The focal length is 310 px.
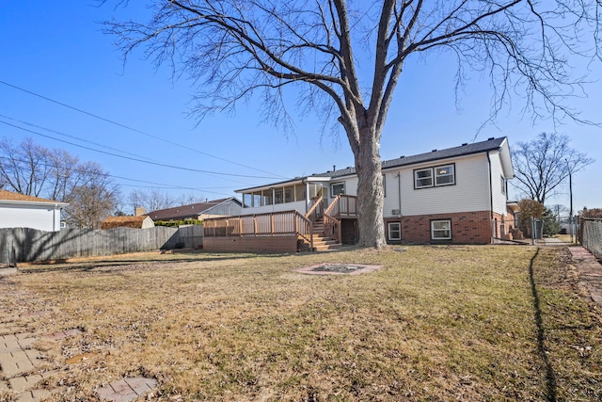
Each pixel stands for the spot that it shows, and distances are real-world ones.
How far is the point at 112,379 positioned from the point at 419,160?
15.9 m

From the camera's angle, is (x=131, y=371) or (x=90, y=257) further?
(x=90, y=257)

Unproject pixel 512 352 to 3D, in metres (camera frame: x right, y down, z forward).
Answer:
(1.75, 1.25, 2.58)

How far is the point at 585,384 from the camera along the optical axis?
2072mm

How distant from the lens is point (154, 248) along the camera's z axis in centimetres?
1964

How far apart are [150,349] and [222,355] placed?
724 mm

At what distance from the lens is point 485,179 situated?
13828mm

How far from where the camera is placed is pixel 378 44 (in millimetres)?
10711

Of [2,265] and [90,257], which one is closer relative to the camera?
[2,265]

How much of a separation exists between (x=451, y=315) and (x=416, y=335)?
0.75m

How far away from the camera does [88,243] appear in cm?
1628

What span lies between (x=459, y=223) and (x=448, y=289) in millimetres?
11174

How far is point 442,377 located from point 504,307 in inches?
78.7

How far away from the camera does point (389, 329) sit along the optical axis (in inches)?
127

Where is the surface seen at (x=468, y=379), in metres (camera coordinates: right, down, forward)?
(1.20, 1.27, 2.22)

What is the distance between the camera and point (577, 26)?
20.9 ft

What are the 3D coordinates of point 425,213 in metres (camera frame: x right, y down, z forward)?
(6.27, 0.62, 15.67)

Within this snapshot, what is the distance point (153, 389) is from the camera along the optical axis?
223 centimetres

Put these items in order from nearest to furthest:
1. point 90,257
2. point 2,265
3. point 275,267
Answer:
point 275,267 < point 2,265 < point 90,257

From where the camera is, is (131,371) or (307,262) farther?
(307,262)

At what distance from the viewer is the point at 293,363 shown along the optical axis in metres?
2.57

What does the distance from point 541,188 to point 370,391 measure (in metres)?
44.0

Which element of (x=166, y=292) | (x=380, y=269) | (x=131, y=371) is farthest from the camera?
(x=380, y=269)
